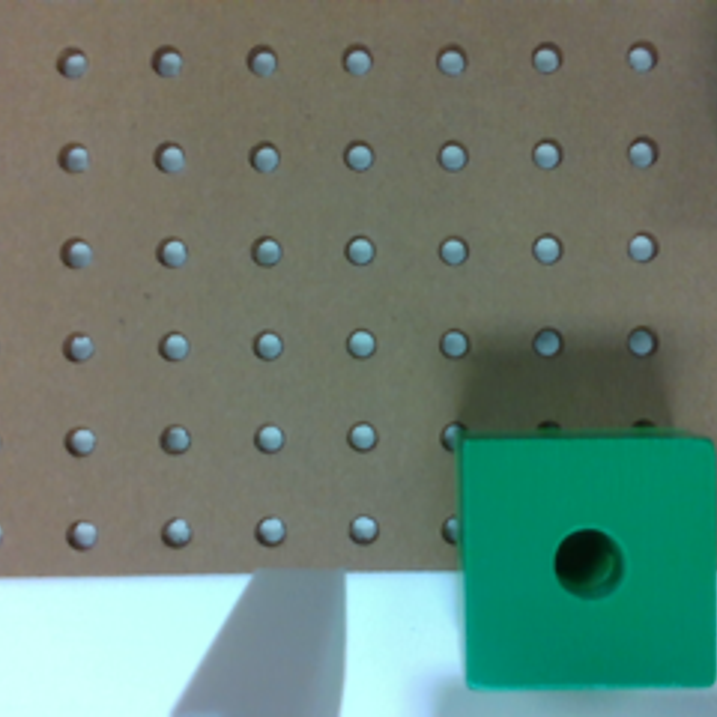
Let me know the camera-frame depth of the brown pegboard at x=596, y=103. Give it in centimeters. roughly 24.0 cm
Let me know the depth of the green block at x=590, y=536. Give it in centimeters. roughly 23.0 cm
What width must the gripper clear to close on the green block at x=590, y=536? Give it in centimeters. roughly 5.7 cm
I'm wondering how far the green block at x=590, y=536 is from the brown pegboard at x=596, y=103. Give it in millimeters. roughly 112 mm
